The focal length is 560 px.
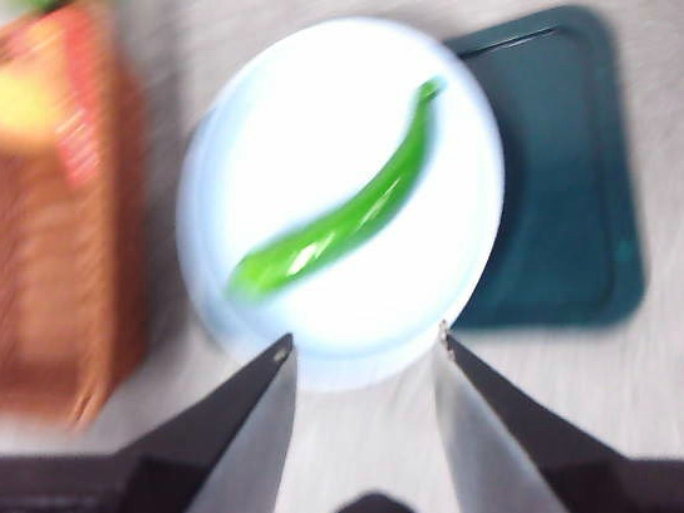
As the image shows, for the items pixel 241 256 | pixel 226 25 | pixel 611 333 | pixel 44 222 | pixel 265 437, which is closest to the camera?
pixel 265 437

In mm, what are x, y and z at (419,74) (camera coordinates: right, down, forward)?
(40, -95, 290)

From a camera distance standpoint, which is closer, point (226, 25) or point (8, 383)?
point (226, 25)

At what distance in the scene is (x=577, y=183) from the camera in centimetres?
26.3

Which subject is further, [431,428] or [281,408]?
[431,428]

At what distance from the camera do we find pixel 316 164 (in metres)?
0.335

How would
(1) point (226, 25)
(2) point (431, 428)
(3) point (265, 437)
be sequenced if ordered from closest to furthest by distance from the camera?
(3) point (265, 437) < (2) point (431, 428) < (1) point (226, 25)

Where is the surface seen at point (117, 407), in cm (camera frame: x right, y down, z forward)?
(-16.3, 10.9, 42.5)

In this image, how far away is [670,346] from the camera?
0.245m

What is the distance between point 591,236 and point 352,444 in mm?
173

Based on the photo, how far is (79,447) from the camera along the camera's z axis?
444 millimetres

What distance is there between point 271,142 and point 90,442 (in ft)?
0.882

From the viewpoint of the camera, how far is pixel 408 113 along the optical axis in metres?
0.300

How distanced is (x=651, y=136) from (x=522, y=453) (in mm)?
220

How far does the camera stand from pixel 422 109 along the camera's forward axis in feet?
0.945

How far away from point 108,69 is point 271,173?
127 millimetres

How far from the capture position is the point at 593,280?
0.849 feet

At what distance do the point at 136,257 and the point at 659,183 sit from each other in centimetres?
32.4

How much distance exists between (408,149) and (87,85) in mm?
211

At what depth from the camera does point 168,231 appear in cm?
40.5

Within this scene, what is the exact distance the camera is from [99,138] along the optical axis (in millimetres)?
355

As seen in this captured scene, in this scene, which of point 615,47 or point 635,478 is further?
point 615,47

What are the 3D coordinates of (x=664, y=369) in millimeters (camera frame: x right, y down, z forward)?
(142, 50, 246)
